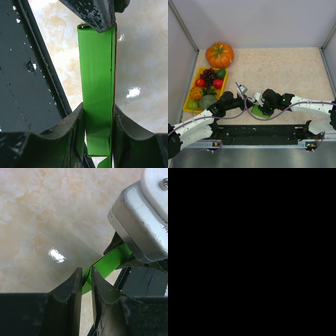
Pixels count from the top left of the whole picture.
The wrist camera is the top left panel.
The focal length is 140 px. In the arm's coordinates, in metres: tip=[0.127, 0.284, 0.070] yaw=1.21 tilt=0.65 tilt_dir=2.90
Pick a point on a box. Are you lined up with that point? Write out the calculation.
Box: pixel (95, 87)
Going straight down, the gripper lands at: (99, 103)
Error right in the picture ≈ 0.001 m
Error up in the picture ≈ 0.027 m
Picture right, in the arm's axes = (cos(yaw), sin(yaw)) = (cos(1.21), sin(1.21)) = (0.353, 0.936)
Picture up, in the arm's axes = (-sin(yaw), cos(yaw)) = (-0.936, 0.353)
Move = error right * picture right + error up * picture up = 0.001 * (0.353, 0.936) + 0.027 * (-0.936, 0.353) = (-0.025, 0.010) m
New position = tip + move = (0.127, 0.284) + (-0.025, 0.010) = (0.102, 0.294) m
Length of the move = sqrt((-0.025)^2 + 0.010^2) = 0.027 m
Lined up (within 0.02 m)? 0.027 >= 0.02, so no
